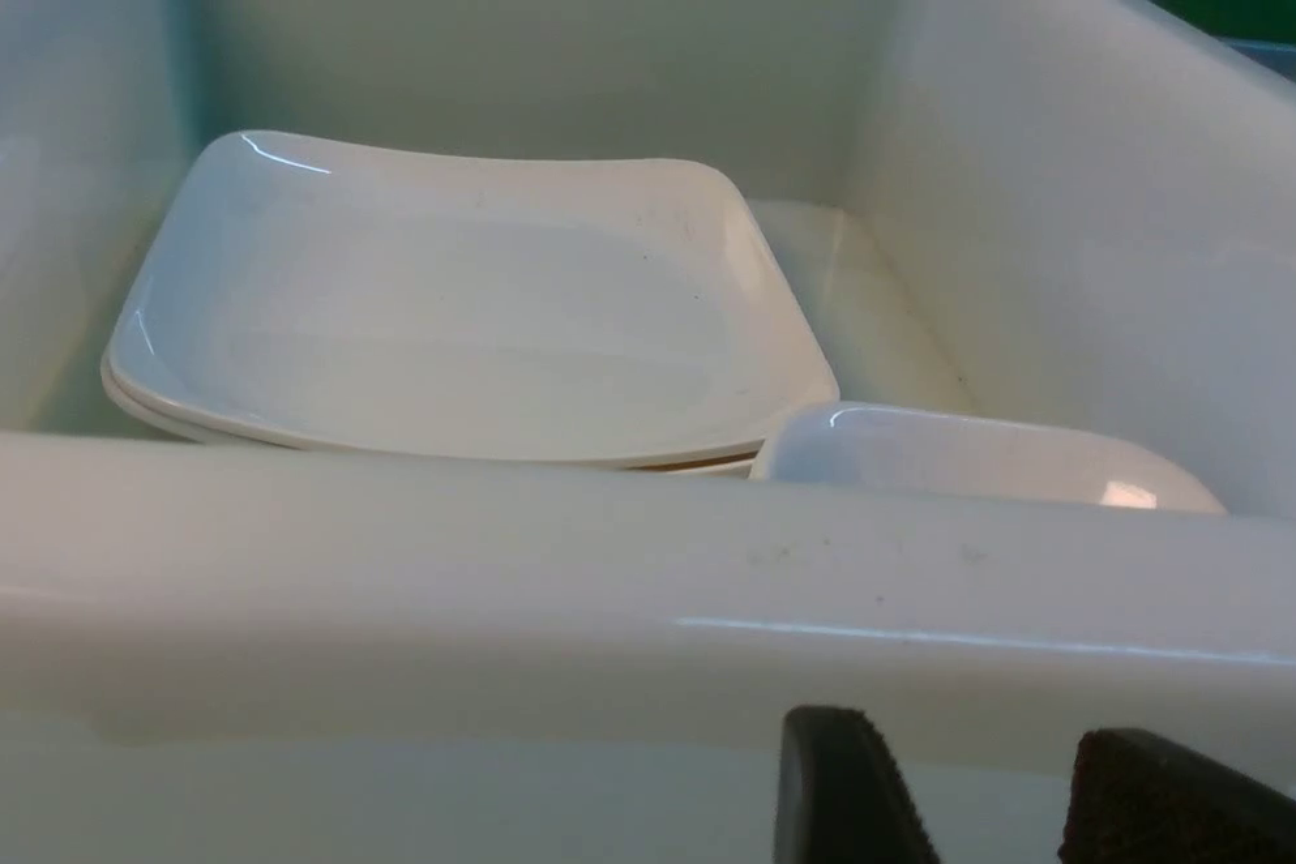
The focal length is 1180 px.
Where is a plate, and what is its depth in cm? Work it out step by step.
Location: (398, 302)
Edges: (137, 280), (806, 326)
Span in pixels = √((806 − 137)² + (326 − 280)²) = 671 px
Physical span ≈ 22.5 cm
Depth = focal length × physical span ÷ span in pixels = 1180 × 22.5 ÷ 671 = 39.6 cm
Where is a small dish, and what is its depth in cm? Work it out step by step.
Location: (868, 445)
Edges: (773, 438), (1187, 472)
Span in pixels = √((1187 − 773)² + (472 − 438)²) = 415 px
Physical span ≈ 10.4 cm
Depth = focal length × physical span ÷ span in pixels = 1180 × 10.4 ÷ 415 = 29.6 cm
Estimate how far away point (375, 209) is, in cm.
46.8
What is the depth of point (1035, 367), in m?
0.399
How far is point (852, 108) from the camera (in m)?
0.552
